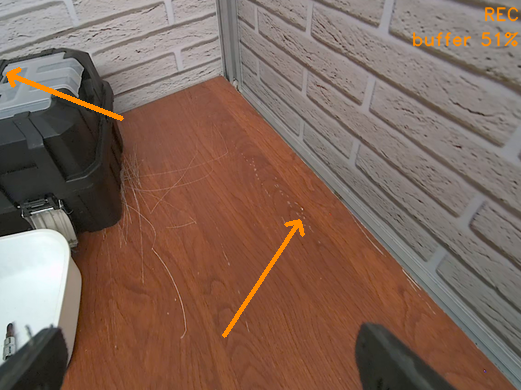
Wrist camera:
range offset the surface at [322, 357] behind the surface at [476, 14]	8 cm
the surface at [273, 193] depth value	45 cm
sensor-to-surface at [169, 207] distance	44 cm
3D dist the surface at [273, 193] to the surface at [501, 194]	24 cm
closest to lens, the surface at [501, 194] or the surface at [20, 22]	The surface at [501, 194]
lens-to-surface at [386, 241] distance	47 cm
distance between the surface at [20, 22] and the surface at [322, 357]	61 cm
